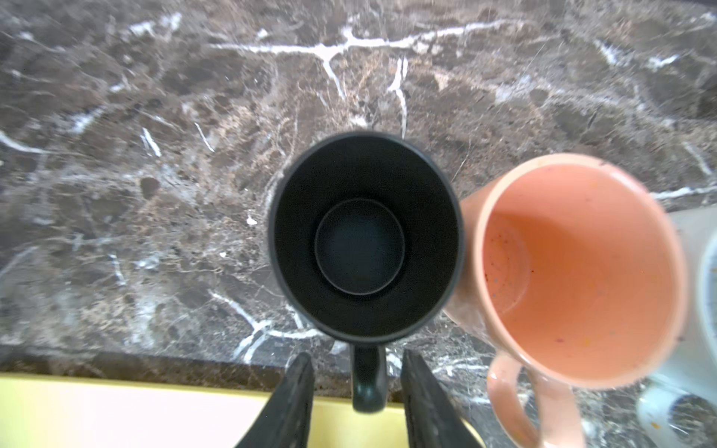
Panning a tight window horizontally from the orange mug at pixel (578, 271) toward the black mug at pixel (366, 236): is that a pan to the left or right?
A. left
B. right
A
A tray lid slides in from the camera's right side. Which is hidden last: the orange mug at pixel (578, 271) or the black mug at pixel (366, 236)?
A. the orange mug
B. the black mug
B
